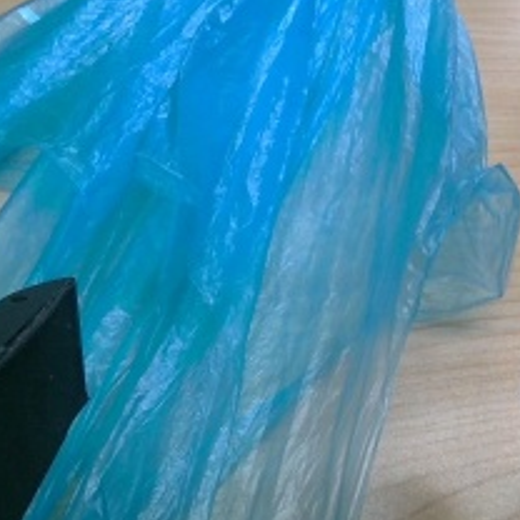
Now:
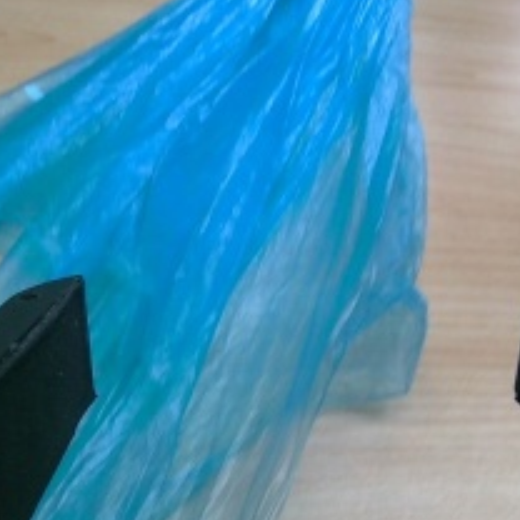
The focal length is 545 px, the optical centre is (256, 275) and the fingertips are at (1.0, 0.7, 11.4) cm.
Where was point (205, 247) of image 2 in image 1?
[244, 158]
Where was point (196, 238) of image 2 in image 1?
[233, 150]
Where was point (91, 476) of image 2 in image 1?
[148, 416]
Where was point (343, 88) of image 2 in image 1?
out of view
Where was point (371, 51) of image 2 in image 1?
out of view
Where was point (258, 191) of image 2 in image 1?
[295, 97]
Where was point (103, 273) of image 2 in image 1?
[136, 188]
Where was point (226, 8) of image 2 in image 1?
out of view
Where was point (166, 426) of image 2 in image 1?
[227, 355]
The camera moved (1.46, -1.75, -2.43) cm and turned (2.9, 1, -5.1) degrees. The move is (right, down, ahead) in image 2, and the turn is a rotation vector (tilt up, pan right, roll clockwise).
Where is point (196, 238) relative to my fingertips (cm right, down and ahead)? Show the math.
Match in image 1: (233, 150)
Lens distortion: small
With the camera's turn undone = (233, 150) rotated by (-2.9, -1, 5.1) degrees = (234, 177)
Parallax in y = 177 − 238 = -61 px
Pixels from centre = 177 − 275 = -98 px
Depth = (focal length × move down − pixels from centre × move ahead) / parallax = (545 × (-1.75) − (-98) × (-2.43)) / (-61) = (-953.75 − 238.14) / (-61) = -1191.89 / (-61) = 19.5 cm
Right of the camera = (x − centre x) × depth / focal length = (196 − 256) × 19.5 / 545 = -2.1 cm
Down from the camera = (y − centre y) × depth / focal length = (238 − 275) × 19.5 / 545 = -1.3 cm
From the fingertips = (right, down, depth) − fingertips = (-2.1, -1.3, 19.5) − (1.0, 0.7, 11.4) = (-3.1, -2.0, 8.1) cm
Is that point where the fingertips would close? no
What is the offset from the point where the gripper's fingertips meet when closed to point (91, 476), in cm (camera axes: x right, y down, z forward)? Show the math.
Match in image 1: (148, 416)
Lens distortion: small
With the camera's turn undone = (148, 416) rotated by (-2.9, -1, 5.1) degrees = (123, 436)
Parallax in y = 436 − 476 = -40 px
Pixels from centre = 436 − 275 = 161 px
Depth = (focal length × move down − pixels from centre × move ahead) / parallax = (545 × (-1.75) − 161 × (-2.43)) / (-40) = (-953.75 − (-391.23)) / (-40) = -562.52 / (-40) = 14.1 cm
Right of the camera = (x − centre x) × depth / focal length = (91 − 256) × 14.1 / 545 = -4.3 cm
Down from the camera = (y − centre y) × depth / focal length = (476 − 275) × 14.1 / 545 = 5.2 cm
From the fingertips = (right, down, depth) − fingertips = (-4.3, 5.2, 14.1) − (1.0, 0.7, 11.4) = (-5.3, 4.5, 2.7) cm
Is that point where the fingertips would close? no
